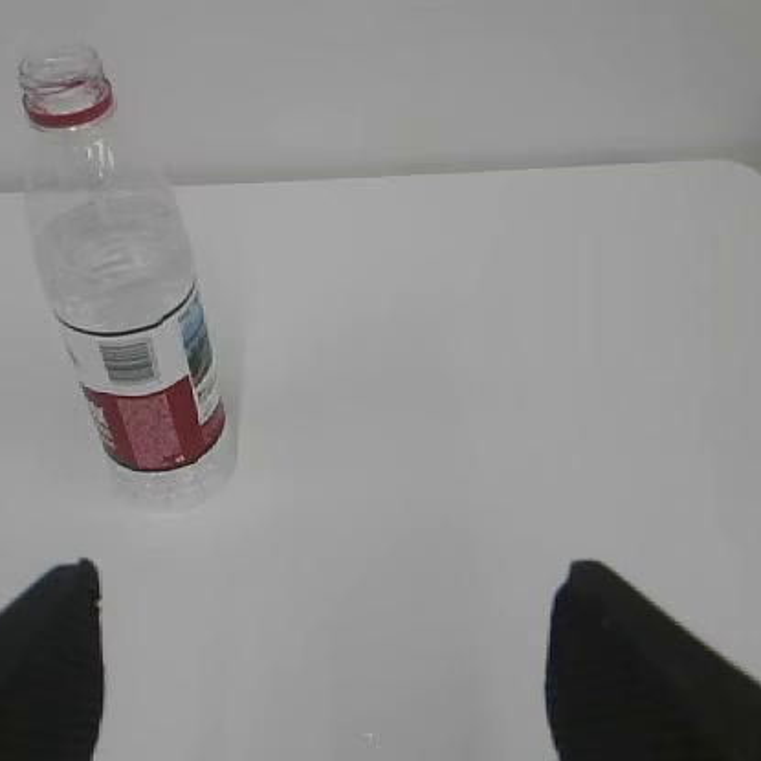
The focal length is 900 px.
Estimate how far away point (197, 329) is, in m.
0.39
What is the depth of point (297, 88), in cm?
62.4
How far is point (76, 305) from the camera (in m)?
0.36
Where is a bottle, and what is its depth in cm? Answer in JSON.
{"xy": [112, 252], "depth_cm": 34.9}
